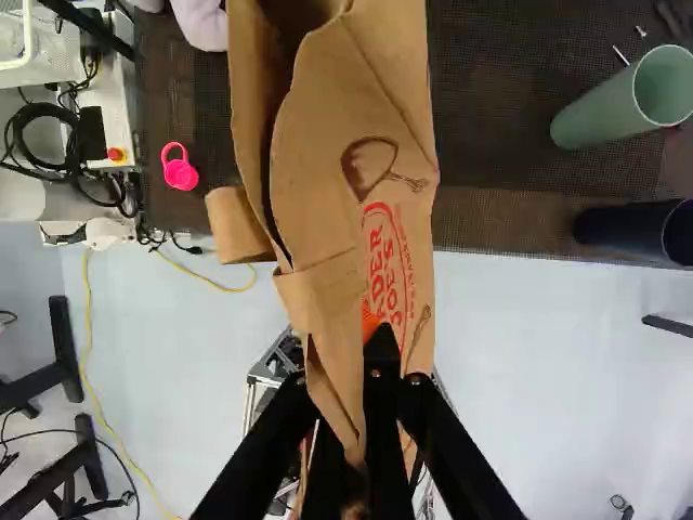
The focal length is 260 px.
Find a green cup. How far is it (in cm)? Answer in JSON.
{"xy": [619, 98], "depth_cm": 29.8}
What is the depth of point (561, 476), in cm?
134.2
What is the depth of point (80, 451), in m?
1.330
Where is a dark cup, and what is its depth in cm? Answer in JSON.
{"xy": [651, 230], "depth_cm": 32.8}
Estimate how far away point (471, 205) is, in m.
0.472
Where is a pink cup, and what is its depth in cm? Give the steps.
Pixel: (181, 176)
Edges: (166, 145), (188, 190)
Apparent size = sqrt((188 - 166)^2 + (190 - 145)^2) = 50 px
True size ≈ 9.0 cm
Depth = focal length * true size / apparent size = 260 * 9.0 / 50 = 46.8 cm
